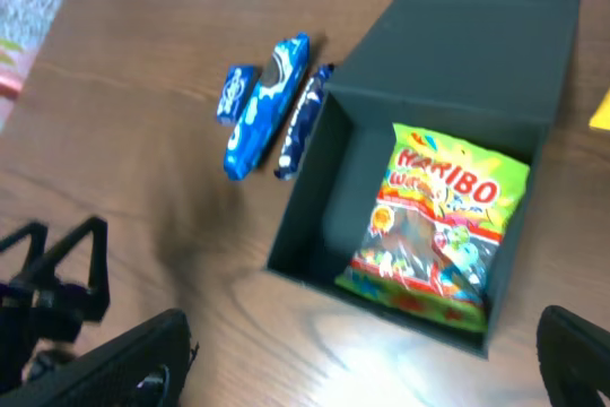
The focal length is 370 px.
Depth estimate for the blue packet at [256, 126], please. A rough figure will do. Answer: It's roughly 42 cm from the lens.
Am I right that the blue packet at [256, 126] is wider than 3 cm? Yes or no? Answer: Yes.
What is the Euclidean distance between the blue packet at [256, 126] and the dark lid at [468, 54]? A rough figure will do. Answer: 24 cm
